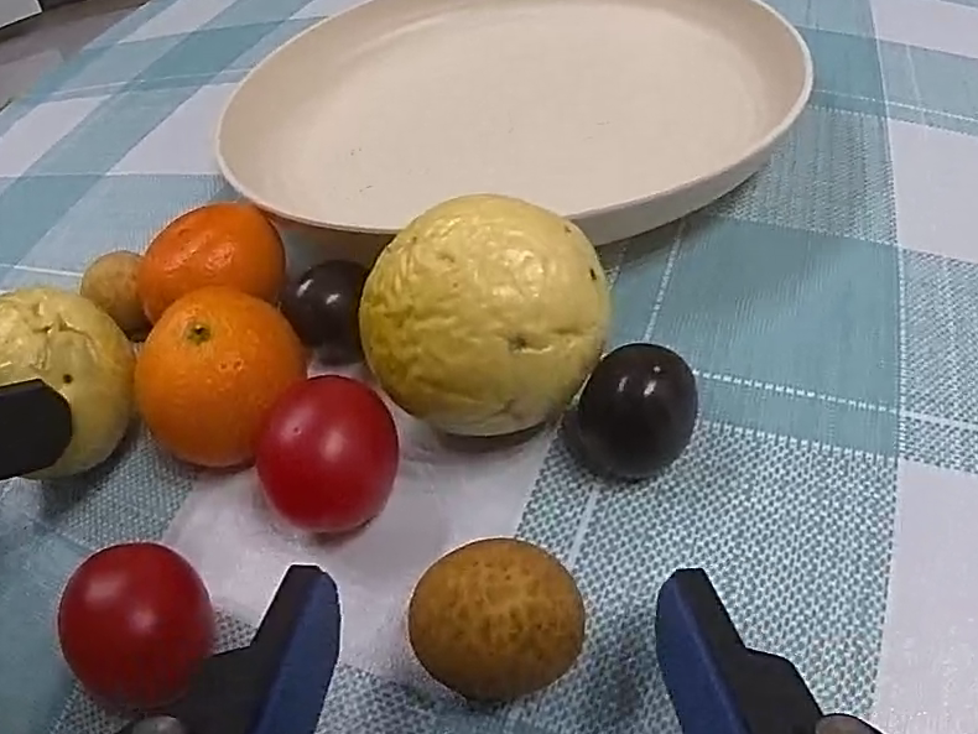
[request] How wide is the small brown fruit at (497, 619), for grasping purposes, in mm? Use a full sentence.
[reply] The span of the small brown fruit at (497, 619) from edge to edge is 29 mm.
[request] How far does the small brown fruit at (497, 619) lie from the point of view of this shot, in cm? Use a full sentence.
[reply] The small brown fruit at (497, 619) sits 11.4 cm from the camera.
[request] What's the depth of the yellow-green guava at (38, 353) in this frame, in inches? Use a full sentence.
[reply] Along the camera's viewing axis, the yellow-green guava at (38, 353) is 6.1 in out.
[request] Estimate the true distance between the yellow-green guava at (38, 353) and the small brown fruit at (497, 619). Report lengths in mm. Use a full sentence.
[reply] The yellow-green guava at (38, 353) and the small brown fruit at (497, 619) sit about 123 mm from each other.
